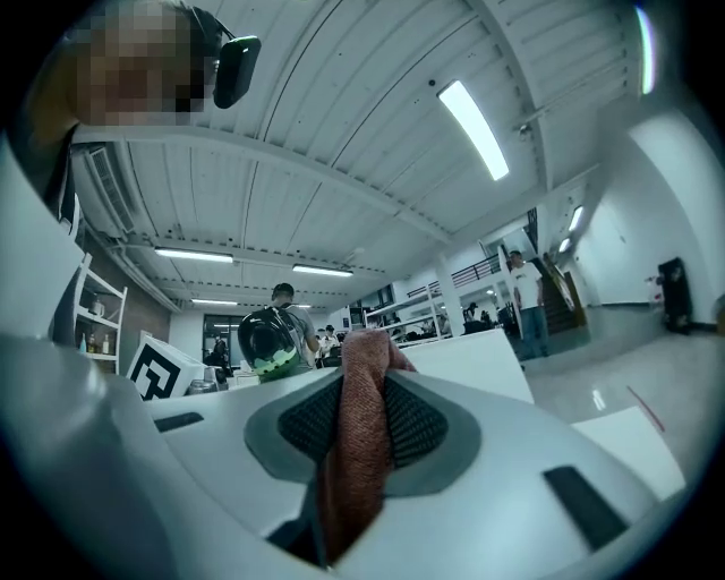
In the real scene, pixel 382,137 and pixel 384,261 are separated by 266 cm, point to point.
Along the camera's viewing axis, pixel 488,176 is 178 cm out.
The camera is separated from pixel 437,146 by 144 cm.
The direct distance between pixel 402,207 and pixel 307,259 works out to 208 cm.
The z-distance from the camera to pixel 382,137 is 135 cm.
The photo places pixel 248,162 at a depth of 134 cm.
